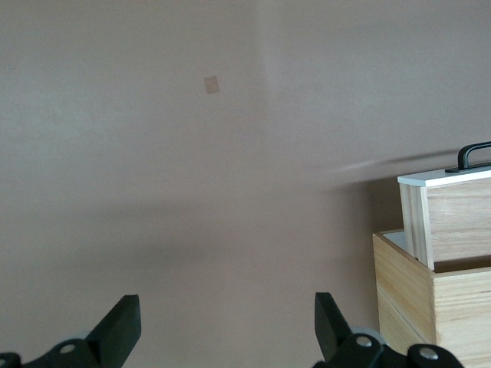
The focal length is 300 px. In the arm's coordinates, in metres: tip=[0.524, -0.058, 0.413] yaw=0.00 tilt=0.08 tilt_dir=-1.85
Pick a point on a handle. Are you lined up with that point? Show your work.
Handle: pixel (462, 157)
Going straight down, the gripper lands at: (247, 184)
Offset right in the image ≈ 0.310 m
Offset up in the image ≈ 0.057 m
Image right, in the arm's axes = (cos(yaw), sin(yaw)) = (cos(0.00), sin(0.00)) = (1.000, 0.000)
Image up, in the arm's axes = (-sin(yaw), cos(yaw)) = (0.000, 1.000)
Move = offset right × image right + offset up × image up = 0.310 × (1.000, 0.000) + 0.057 × (0.000, 1.000) = (0.310, 0.057) m
Target = tip + move = (0.524, -0.058) + (0.310, 0.057) = (0.834, -0.001) m
Length of the move = √(0.310² + 0.057²) = 0.315 m
Lined up (within 0.02 m)? 0.315 ≥ 0.02, so no
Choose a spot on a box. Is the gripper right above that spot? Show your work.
Box: pixel (446, 206)
Going straight down, the gripper lands at: (247, 184)
Offset right in the image ≈ 0.308 m
Offset up in the image ≈ -0.020 m
Image right, in the arm's axes = (cos(yaw), sin(yaw)) = (cos(0.00), sin(0.00)) = (1.000, 0.000)
Image up, in the arm's axes = (-sin(yaw), cos(yaw)) = (0.000, 1.000)
Move = offset right × image right + offset up × image up = 0.308 × (1.000, 0.000) + (-0.020) × (0.000, 1.000) = (0.308, -0.020) m
Target = tip + move = (0.524, -0.058) + (0.308, -0.020) = (0.832, -0.078) m
Length of the move = √(0.308² + (-0.020)²) = 0.309 m
Lined up (within 0.02 m)? 0.309 ≥ 0.02, so no
